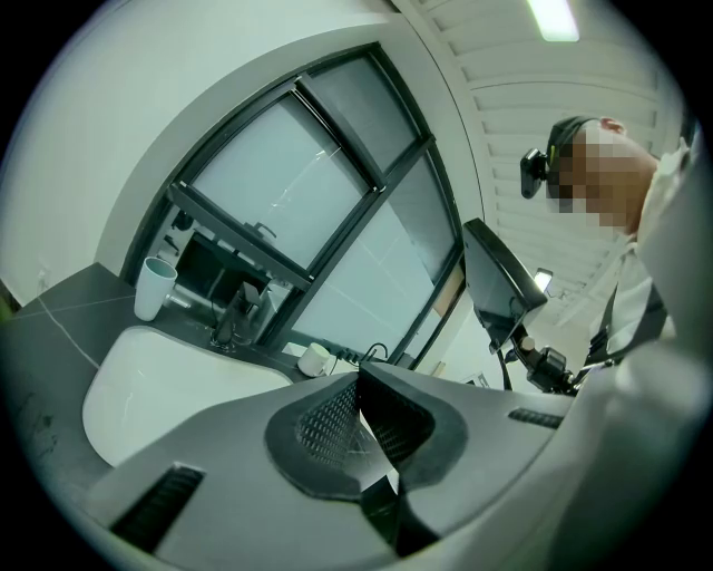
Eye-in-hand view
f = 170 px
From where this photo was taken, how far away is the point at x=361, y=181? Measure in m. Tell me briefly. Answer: The point at x=361, y=181 is at a depth of 1.04 m.
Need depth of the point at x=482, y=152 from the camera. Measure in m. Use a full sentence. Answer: The distance between the lens and the point at x=482, y=152 is 1.08 m.
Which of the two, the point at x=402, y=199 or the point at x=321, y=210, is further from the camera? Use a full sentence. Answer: Between the point at x=402, y=199 and the point at x=321, y=210, the greater distance from the camera belongs to the point at x=402, y=199.
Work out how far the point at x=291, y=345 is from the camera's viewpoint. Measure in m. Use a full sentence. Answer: The point at x=291, y=345 appears at a camera distance of 1.03 m.
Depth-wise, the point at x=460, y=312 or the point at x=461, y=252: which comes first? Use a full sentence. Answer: Depth-wise, of the point at x=460, y=312 and the point at x=461, y=252, the nearer is the point at x=461, y=252.
